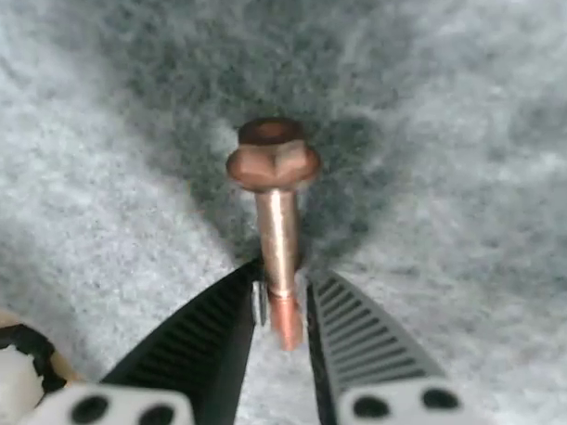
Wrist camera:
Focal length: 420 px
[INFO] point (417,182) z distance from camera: 10 centimeters
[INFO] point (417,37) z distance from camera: 8 centimeters
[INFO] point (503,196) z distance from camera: 10 centimeters
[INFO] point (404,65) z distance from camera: 9 centimeters
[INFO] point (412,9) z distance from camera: 8 centimeters
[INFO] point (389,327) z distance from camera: 9 centimeters
